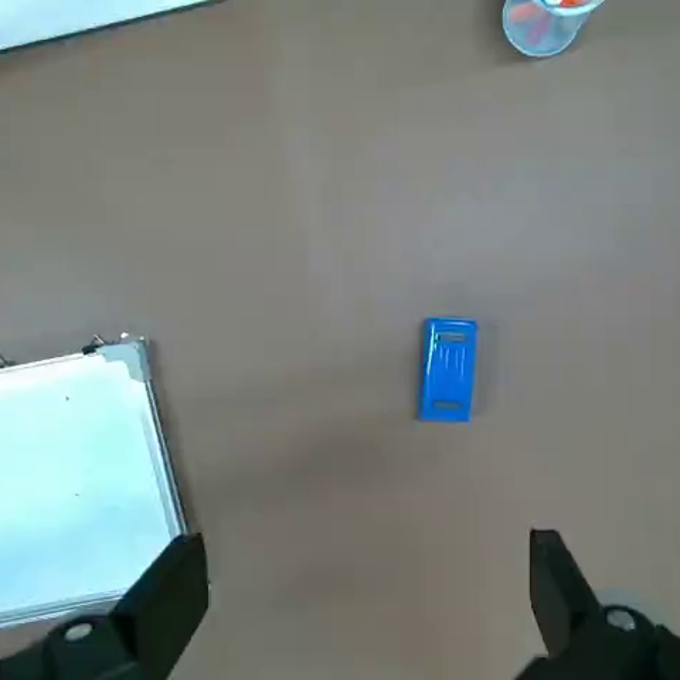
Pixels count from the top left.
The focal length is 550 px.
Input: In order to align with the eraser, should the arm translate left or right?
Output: For the eraser, it's right.
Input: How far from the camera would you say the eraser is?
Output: The depth is 568 millimeters.
